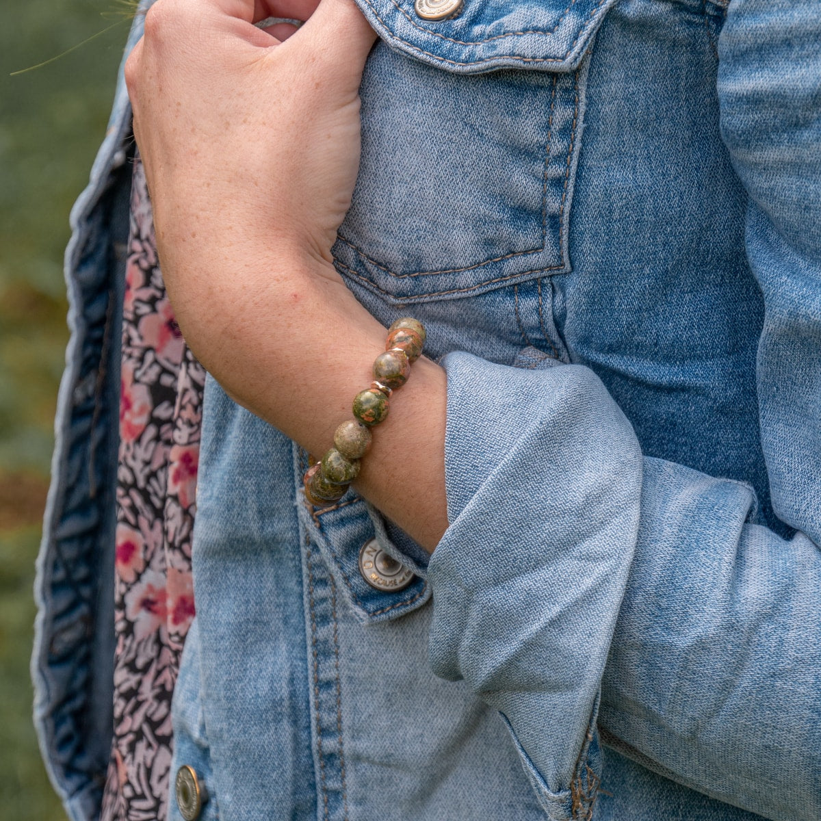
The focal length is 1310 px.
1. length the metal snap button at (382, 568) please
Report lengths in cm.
1.8 centimetres
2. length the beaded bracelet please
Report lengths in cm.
5.9 centimetres
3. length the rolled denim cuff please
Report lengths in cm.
12.0 centimetres
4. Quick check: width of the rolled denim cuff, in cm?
5.3 centimetres
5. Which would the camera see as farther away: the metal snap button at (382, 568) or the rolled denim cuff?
The metal snap button
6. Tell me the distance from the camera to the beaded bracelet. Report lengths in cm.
35.9 centimetres
